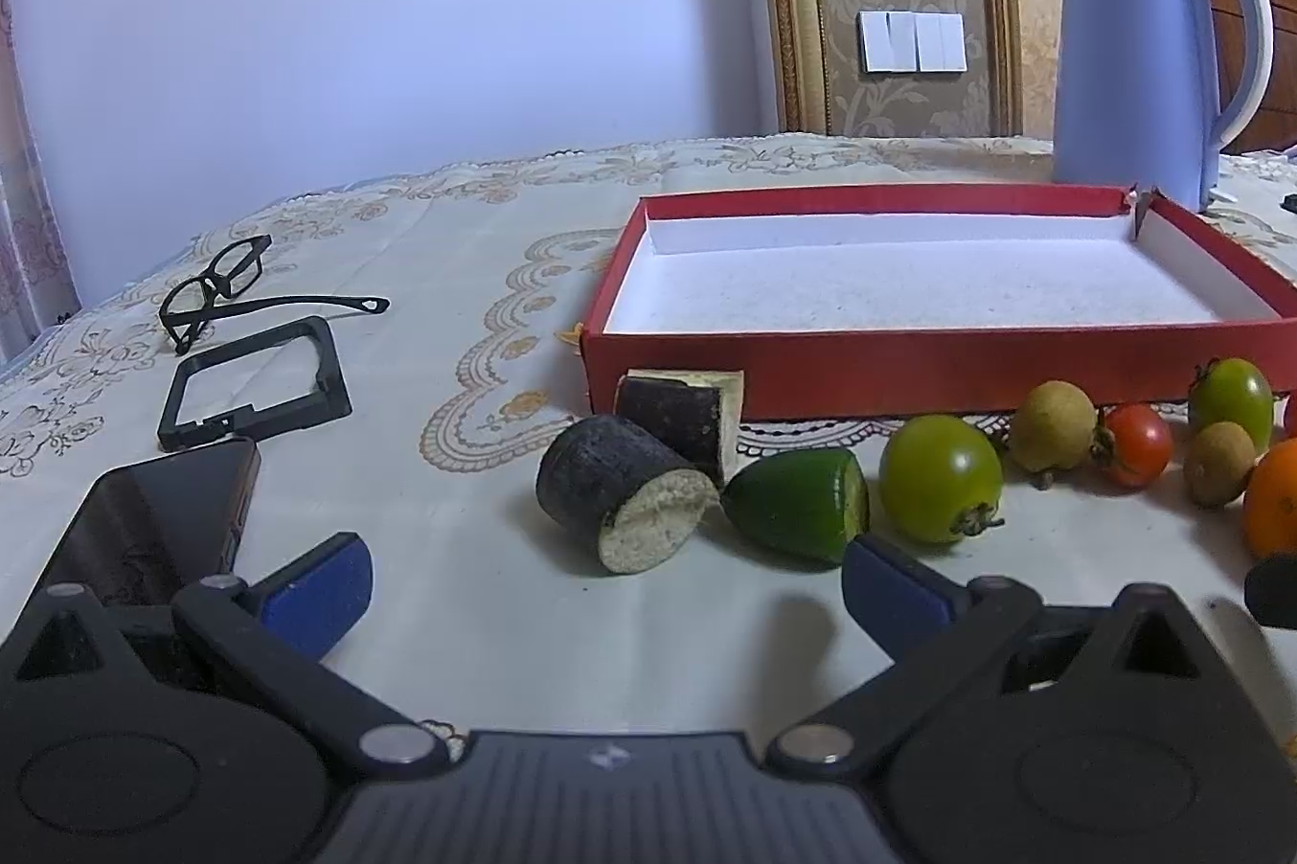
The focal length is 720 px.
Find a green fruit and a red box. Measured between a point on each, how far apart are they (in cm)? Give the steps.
Green fruit: pixel (801, 501), depth: about 17.1 cm
Red box: pixel (849, 297), depth: about 32.3 cm
Difference in the image plane: about 9.3 cm
Depth difference = 32.3 - 17.1 = 15.2 cm
Distance = sqrt(difference in the image plane^2 + depth difference^2) = sqrt(9.3^2 + 15.2^2) = 17.8 cm
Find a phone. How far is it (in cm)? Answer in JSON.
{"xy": [162, 522], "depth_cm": 20.9}
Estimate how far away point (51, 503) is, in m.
0.236
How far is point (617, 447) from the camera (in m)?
0.178
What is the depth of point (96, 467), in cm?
26.0
